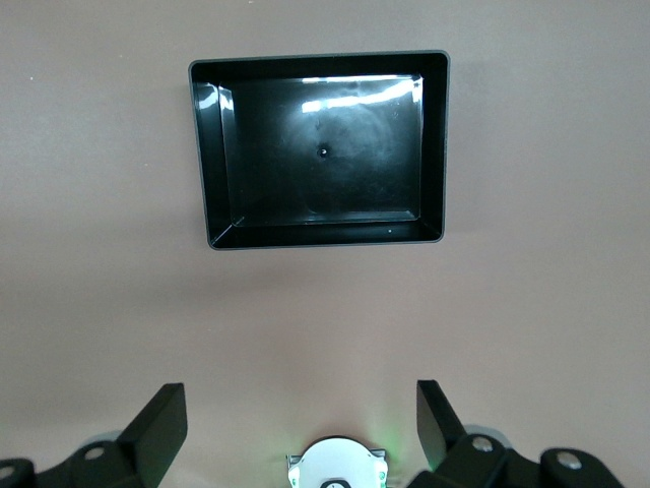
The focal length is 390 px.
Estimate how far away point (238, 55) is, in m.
0.56
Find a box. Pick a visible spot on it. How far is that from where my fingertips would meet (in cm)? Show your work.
Where the fingertips would meet: at (301, 388), depth ~ 16.4 cm
Box: at (435, 151), depth ~ 54.8 cm
Forward = object depth - fingertip depth = 54.8 - 16.4 = 38.4 cm
Right of the fingertips ~ 16.1 cm
Down from the fingertips ~ -19.0 cm
Total distance = sqrt(forward**2 + right**2 + down**2) = sqrt(38.4**2 + 16.1**2 + (-19.0)**2) = 45.8 cm
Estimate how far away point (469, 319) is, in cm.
66.6
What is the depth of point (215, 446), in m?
0.75
